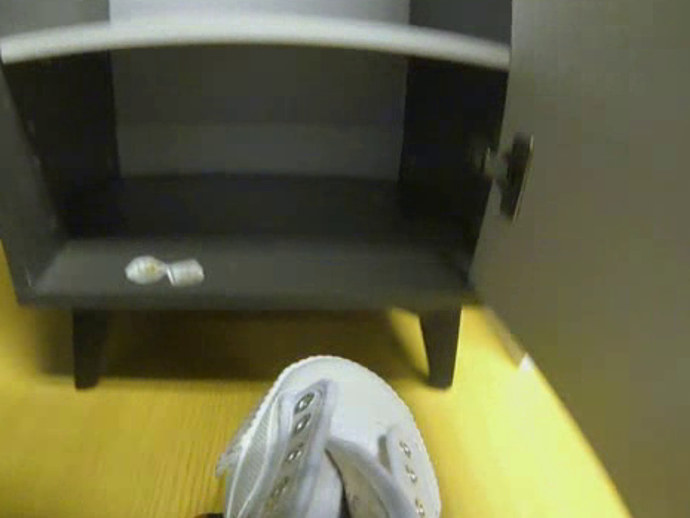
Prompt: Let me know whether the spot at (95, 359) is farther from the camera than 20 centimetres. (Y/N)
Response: Y

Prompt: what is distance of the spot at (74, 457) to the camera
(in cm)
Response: 28.7

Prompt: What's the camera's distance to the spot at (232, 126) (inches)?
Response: 21.1

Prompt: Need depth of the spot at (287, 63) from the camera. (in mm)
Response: 507

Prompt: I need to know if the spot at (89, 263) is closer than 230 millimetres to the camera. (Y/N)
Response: N

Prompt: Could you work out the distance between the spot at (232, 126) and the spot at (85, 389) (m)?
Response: 0.365

